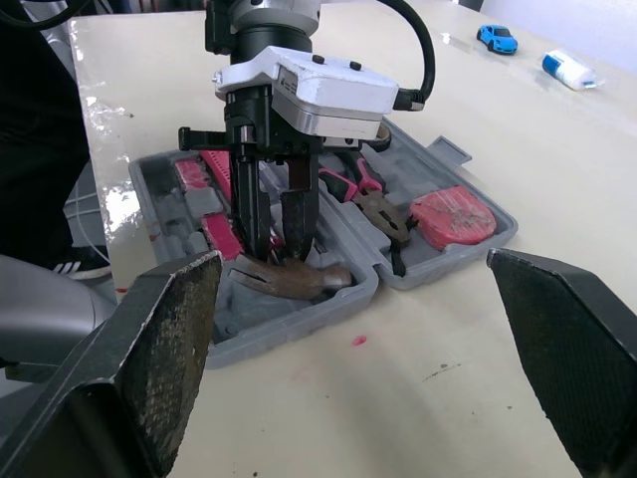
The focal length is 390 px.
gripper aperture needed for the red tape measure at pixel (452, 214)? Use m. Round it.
0.06 m

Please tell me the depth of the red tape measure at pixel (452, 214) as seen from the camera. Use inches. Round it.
11 in

